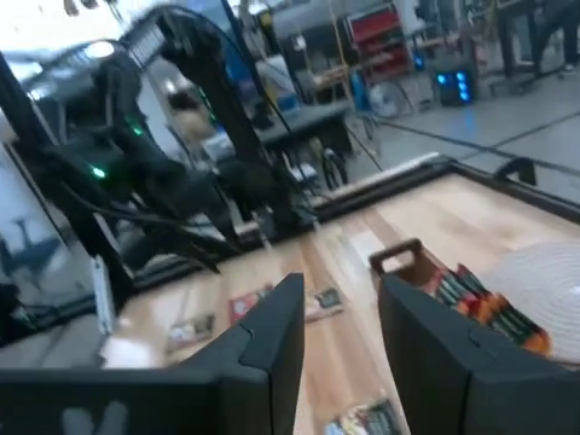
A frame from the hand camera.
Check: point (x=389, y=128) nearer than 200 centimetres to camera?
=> no
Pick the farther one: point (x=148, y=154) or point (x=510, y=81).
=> point (x=510, y=81)
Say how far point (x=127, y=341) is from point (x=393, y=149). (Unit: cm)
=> 391 centimetres
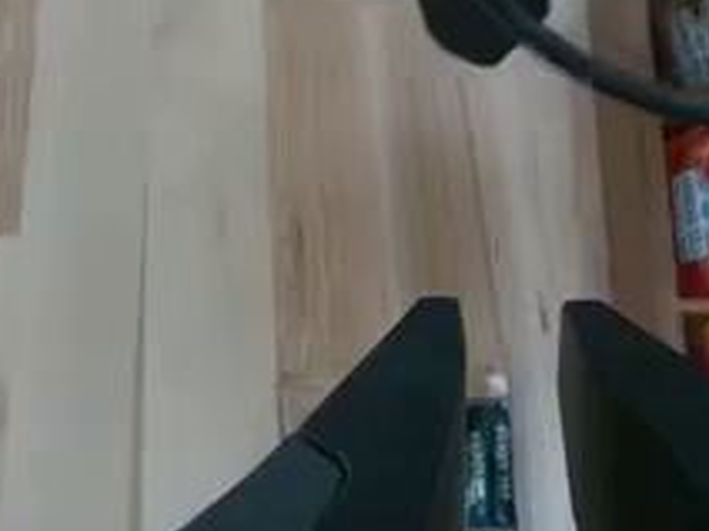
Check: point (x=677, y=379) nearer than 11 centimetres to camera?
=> yes
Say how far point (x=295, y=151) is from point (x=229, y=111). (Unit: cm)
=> 3 centimetres
